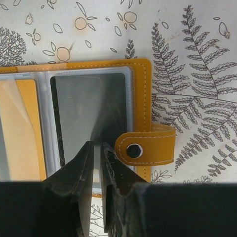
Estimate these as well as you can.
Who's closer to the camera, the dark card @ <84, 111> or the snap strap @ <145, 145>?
The snap strap.
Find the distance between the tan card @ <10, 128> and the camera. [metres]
About 0.173 m.
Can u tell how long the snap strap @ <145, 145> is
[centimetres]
I'd put the snap strap @ <145, 145> at 3.7 cm.
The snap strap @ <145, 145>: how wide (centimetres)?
Around 2.2 cm across.
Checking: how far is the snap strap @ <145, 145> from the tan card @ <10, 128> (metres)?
0.109 m
